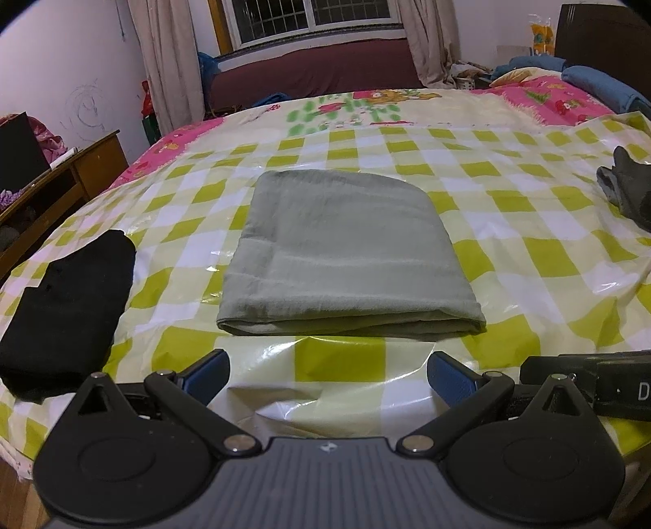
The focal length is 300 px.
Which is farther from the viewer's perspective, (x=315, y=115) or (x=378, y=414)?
(x=315, y=115)

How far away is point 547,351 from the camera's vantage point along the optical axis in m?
0.171

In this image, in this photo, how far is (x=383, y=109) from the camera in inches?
29.27

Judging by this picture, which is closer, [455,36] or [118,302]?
[118,302]

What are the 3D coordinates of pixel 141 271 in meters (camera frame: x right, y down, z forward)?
(-0.239, -0.014, 0.335)

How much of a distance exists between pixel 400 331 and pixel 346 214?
14.0cm

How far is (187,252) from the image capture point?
1.106ft

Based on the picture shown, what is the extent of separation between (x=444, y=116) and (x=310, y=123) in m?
0.358

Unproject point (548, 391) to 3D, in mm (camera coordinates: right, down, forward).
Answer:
(67, 33, 71)

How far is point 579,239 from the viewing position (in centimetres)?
25.3

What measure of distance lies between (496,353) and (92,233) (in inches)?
27.78

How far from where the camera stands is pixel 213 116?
1750mm

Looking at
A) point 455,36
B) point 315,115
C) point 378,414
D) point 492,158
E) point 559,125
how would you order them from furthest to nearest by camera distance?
point 455,36
point 315,115
point 559,125
point 492,158
point 378,414

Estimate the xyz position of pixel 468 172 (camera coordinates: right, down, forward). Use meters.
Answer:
(0.205, -0.162, 0.394)

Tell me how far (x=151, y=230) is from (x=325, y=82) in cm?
181.5

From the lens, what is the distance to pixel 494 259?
0.822ft

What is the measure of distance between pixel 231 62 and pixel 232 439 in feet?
8.026

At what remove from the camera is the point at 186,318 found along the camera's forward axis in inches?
10.22

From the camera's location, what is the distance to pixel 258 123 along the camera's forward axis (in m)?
0.871

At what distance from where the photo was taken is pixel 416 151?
476 millimetres

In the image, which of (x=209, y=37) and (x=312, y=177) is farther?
(x=209, y=37)

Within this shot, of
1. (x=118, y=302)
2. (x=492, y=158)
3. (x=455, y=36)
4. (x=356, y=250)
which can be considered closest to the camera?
(x=356, y=250)

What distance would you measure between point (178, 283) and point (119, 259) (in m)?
0.136
